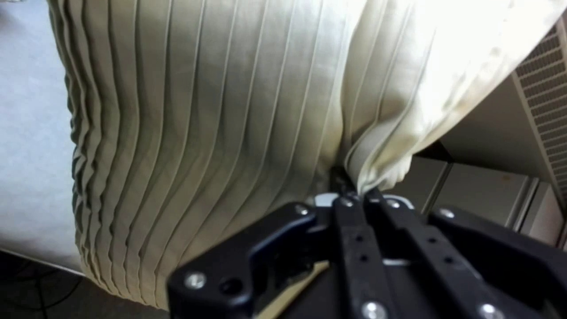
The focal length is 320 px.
I'd like the distance from the camera to the point at (307, 129).
~0.159 meters
I'd like the distance from the camera to the point at (18, 51).
~0.473 meters
I'd like the distance from the camera to the point at (448, 269).
~0.084 meters
I'd like the distance from the camera to the point at (317, 288).
~0.086 meters
I'd like the distance from the camera to the point at (254, 244).
~0.101 meters
I'd like the distance from the camera to the point at (351, 245).
~0.094 meters
What is the direct line distance between the point at (317, 288) and the point at (307, 129)?
~0.088 meters
